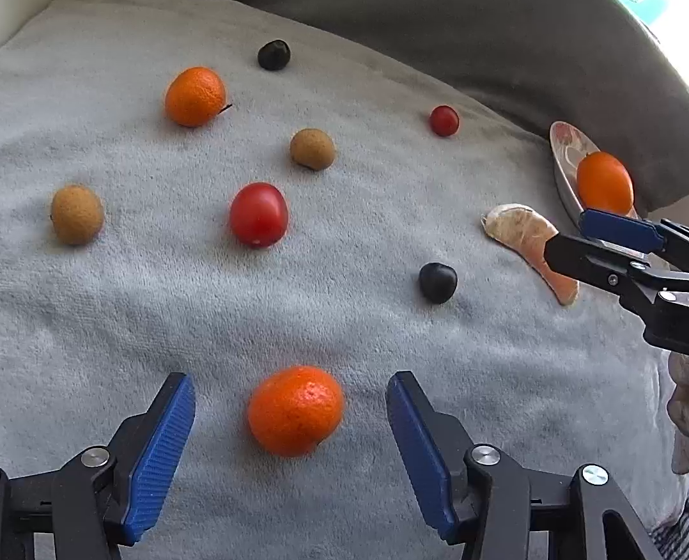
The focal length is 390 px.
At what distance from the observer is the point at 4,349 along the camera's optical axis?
12.4cm

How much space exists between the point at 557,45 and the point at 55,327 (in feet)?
1.54

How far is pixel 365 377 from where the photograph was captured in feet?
0.64

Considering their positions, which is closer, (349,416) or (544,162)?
(349,416)

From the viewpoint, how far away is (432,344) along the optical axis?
8.64 inches

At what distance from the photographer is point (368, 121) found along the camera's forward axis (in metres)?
0.27

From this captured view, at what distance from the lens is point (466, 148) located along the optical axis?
311 millimetres

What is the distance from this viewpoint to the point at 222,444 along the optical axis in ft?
0.51

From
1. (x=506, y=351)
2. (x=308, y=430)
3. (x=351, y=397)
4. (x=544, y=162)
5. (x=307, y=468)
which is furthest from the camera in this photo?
(x=544, y=162)

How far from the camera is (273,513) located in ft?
0.49

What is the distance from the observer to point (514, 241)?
0.28m

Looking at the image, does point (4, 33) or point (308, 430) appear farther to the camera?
point (4, 33)

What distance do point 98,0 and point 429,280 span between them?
0.34 meters

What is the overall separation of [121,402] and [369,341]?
12.5 cm

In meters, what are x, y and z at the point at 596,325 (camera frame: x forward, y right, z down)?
(0.306, 0.232, 0.041)

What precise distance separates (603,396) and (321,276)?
0.27 metres

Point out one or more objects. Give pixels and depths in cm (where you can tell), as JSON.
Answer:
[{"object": "plate", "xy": [563, 160]}, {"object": "orange", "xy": [604, 183], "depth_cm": 33.2}, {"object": "small tomato", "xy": [445, 119], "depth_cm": 29.1}, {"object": "peeled citrus segment", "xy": [525, 236], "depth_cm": 28.2}, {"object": "large tomato", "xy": [257, 214], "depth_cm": 18.3}]

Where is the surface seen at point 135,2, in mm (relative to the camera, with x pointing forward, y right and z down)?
(229, -162, -231)
